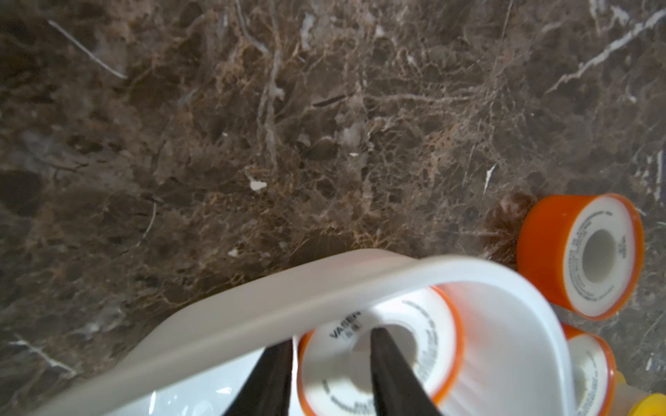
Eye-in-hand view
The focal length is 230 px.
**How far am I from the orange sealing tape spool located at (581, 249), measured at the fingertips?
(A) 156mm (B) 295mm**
A

